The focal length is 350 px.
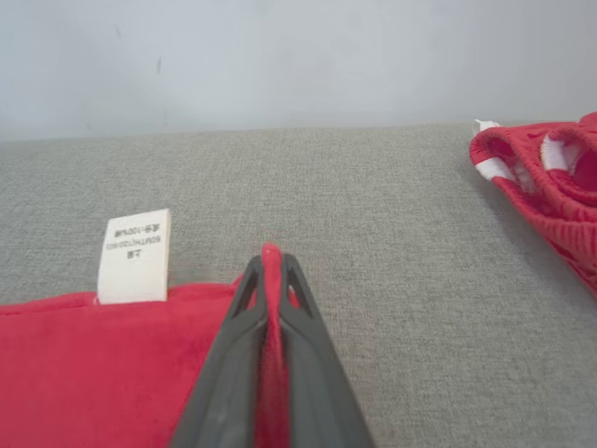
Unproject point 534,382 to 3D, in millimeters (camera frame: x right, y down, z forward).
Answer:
(88, 59, 125)

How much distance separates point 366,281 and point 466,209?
0.257 feet

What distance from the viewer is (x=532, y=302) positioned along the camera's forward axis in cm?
15.0

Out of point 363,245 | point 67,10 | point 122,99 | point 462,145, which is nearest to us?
point 363,245

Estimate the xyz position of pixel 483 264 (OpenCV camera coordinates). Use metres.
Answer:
(0.088, 0.019, 0.166)

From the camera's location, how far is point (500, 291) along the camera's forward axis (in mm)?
154

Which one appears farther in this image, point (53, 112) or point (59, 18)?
point (53, 112)

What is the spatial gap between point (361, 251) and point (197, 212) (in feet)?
0.311

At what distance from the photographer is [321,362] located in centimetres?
6.7

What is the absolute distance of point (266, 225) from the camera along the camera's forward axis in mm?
189

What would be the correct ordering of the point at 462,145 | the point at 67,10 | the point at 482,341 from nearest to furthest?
the point at 482,341
the point at 462,145
the point at 67,10

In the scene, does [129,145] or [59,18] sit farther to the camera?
[59,18]

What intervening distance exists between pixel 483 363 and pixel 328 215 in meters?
0.103

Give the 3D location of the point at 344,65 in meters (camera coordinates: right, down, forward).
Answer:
(0.049, -0.168, 0.385)

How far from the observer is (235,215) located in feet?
0.644

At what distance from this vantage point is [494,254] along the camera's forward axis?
17.0 cm

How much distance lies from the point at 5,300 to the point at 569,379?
0.246 metres

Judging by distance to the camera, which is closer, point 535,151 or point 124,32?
point 535,151

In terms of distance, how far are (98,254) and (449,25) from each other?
1.234 ft

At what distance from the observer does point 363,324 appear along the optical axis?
0.471 ft

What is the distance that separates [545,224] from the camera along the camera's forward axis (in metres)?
0.149

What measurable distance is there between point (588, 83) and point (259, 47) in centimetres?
35.8

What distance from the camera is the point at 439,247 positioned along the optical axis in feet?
0.570
